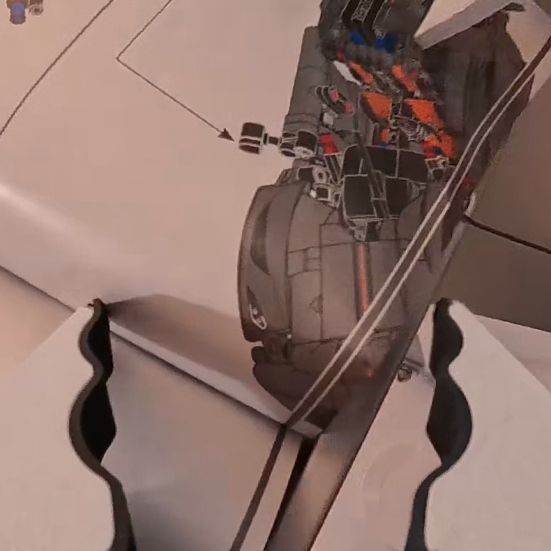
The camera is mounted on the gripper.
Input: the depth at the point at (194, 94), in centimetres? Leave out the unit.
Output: 15.2
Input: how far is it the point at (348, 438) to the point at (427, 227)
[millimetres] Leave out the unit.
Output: 62
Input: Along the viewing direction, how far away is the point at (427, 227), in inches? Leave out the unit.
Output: 6.0
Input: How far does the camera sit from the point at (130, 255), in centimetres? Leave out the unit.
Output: 13.9
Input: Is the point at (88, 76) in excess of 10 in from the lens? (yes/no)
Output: No
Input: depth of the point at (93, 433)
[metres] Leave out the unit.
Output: 0.095
